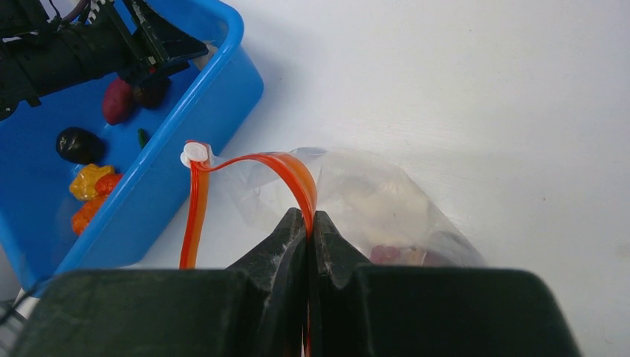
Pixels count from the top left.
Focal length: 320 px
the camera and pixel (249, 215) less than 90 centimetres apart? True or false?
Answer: true
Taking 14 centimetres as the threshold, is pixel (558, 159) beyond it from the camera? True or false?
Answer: true
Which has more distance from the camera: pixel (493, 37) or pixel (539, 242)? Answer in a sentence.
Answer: That would be pixel (493, 37).
